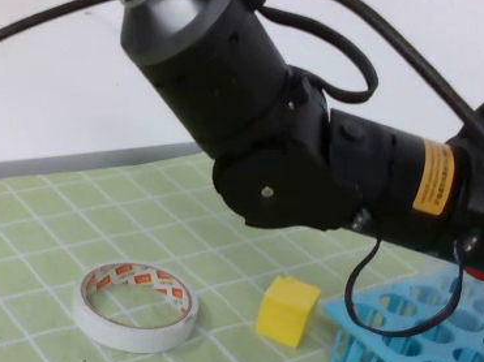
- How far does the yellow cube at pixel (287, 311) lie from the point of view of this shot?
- That's 58.8 centimetres.
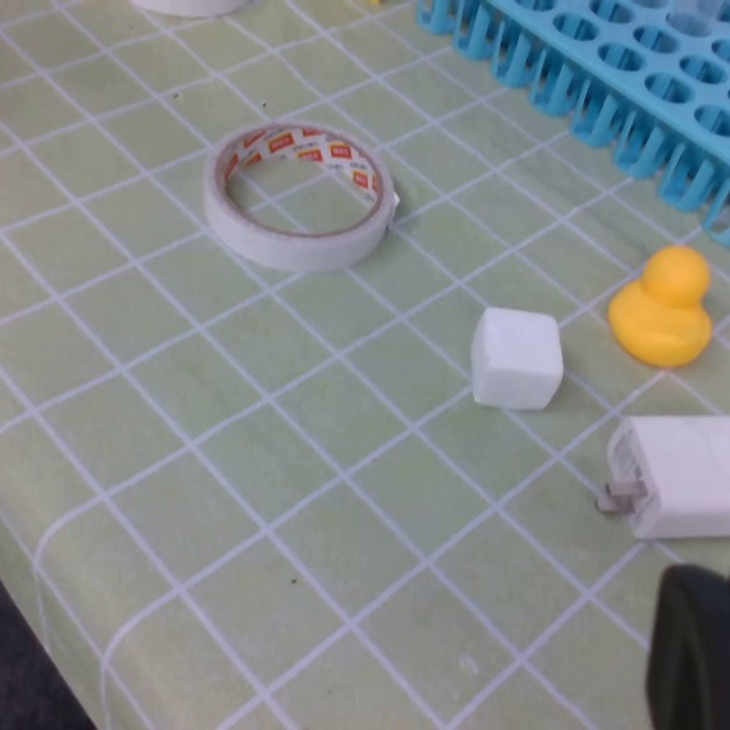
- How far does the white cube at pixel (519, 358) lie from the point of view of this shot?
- That's 39.8 centimetres.
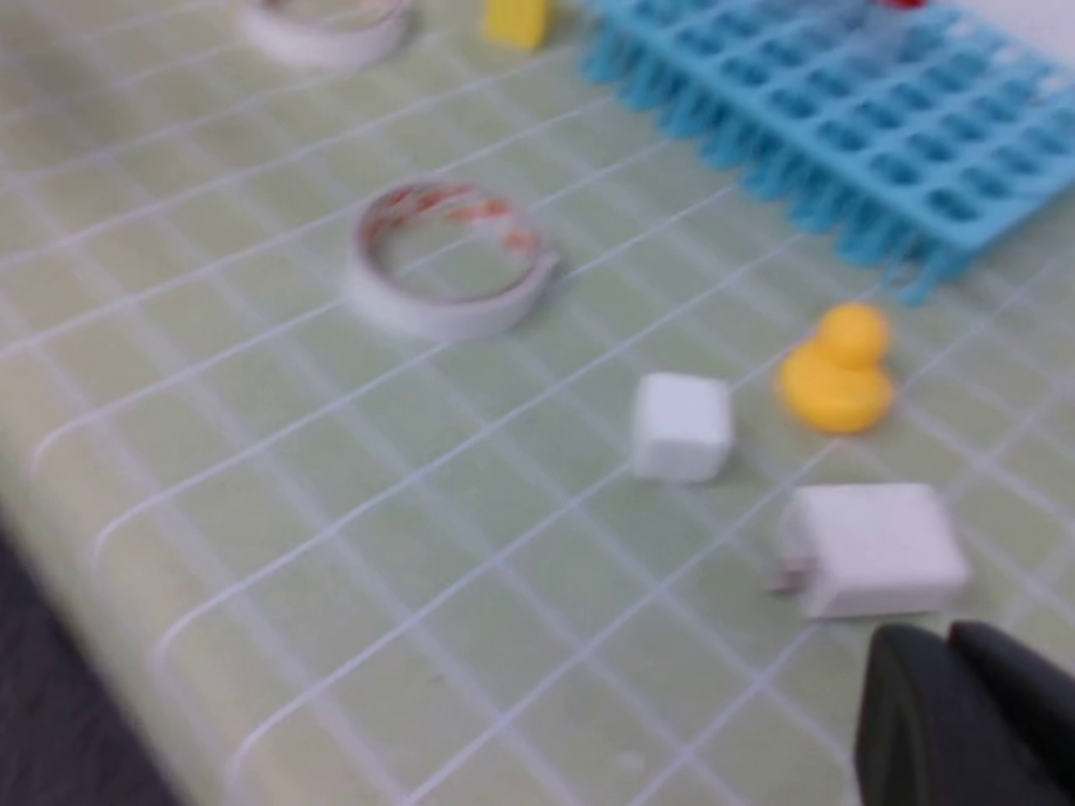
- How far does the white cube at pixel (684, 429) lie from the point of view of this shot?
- That's 40.6 centimetres.
